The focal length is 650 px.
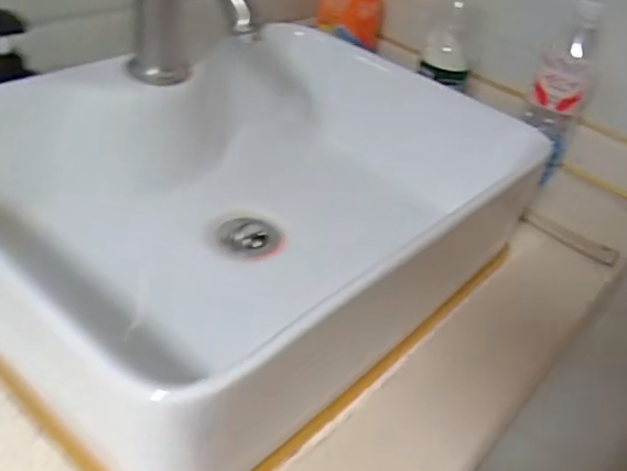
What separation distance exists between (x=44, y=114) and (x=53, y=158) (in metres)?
0.04

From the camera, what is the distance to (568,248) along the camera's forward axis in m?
0.68

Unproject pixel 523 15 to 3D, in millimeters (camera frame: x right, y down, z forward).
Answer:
(261, -272, 779)

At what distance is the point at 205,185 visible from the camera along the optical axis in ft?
2.06

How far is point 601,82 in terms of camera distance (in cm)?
71.2

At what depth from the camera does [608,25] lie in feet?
2.23

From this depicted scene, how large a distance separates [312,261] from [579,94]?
344 mm

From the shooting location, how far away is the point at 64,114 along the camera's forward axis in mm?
555

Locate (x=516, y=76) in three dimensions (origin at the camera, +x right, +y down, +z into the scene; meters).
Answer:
(0.270, -0.212, 0.840)

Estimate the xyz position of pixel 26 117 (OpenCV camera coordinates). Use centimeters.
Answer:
(-23.5, -9.9, 54.1)

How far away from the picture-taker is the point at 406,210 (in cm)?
67.1

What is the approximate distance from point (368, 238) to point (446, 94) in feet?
0.57

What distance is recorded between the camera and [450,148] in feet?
2.20

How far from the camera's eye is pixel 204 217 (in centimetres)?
62.8

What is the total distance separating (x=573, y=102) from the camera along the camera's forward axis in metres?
0.70

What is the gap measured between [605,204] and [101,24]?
61.1cm

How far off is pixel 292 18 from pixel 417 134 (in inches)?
13.55
